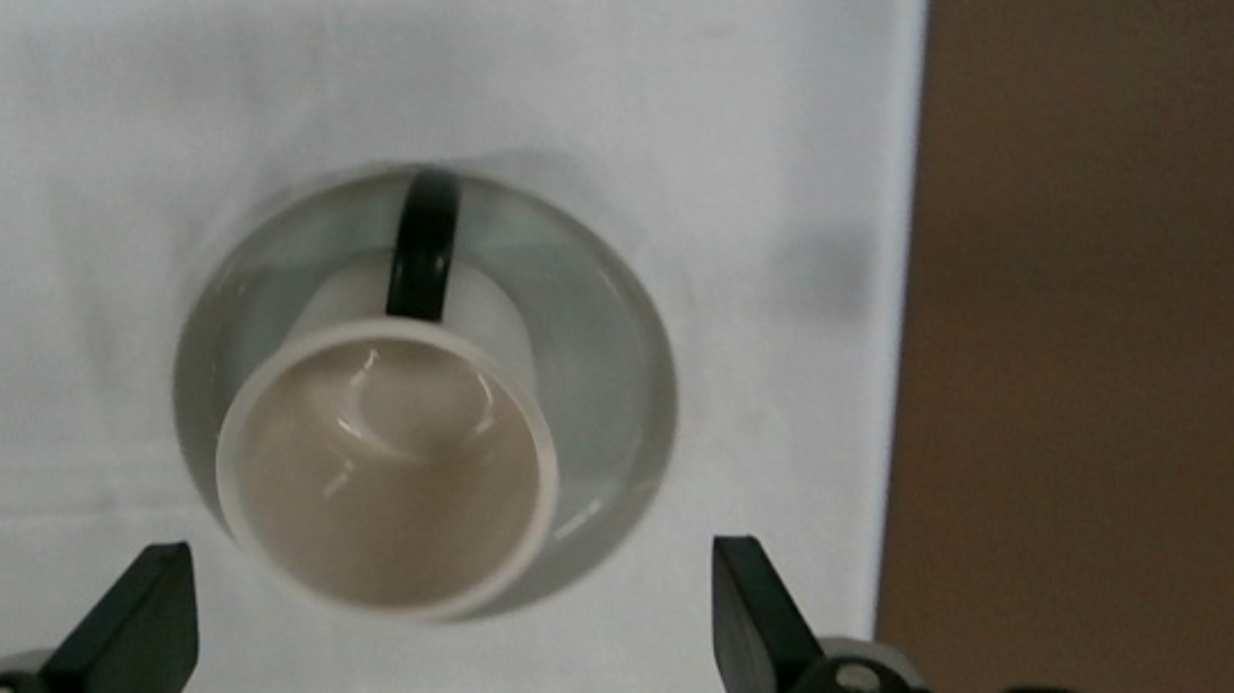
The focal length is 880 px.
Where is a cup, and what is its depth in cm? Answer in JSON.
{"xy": [387, 457], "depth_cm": 33.8}
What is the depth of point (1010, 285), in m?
0.319
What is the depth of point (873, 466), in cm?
34.1
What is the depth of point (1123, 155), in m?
0.306
